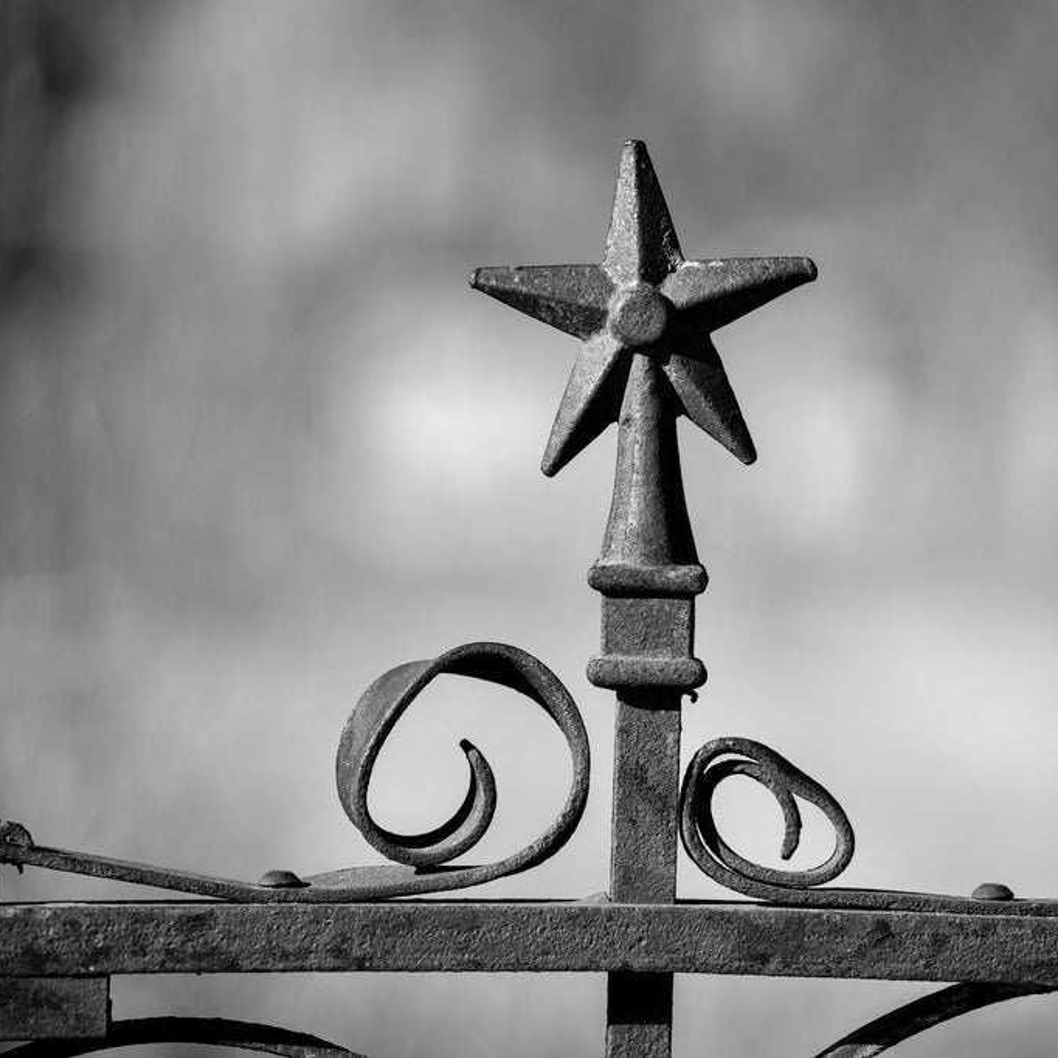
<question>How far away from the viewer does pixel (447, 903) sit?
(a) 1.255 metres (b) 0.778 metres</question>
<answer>(b)</answer>
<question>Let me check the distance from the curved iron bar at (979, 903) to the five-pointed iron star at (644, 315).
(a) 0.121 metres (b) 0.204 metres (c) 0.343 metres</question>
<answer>(b)</answer>
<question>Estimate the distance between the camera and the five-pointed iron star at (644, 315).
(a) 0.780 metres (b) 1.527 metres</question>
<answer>(a)</answer>
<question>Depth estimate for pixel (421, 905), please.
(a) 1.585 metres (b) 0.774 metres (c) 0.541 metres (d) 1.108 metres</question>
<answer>(b)</answer>
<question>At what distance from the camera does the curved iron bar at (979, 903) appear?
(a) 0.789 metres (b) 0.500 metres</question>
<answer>(a)</answer>
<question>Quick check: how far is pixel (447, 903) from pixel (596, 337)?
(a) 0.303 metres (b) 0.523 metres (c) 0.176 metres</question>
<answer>(c)</answer>
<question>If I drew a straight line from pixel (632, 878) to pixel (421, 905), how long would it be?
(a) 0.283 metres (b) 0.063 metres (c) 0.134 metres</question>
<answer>(b)</answer>
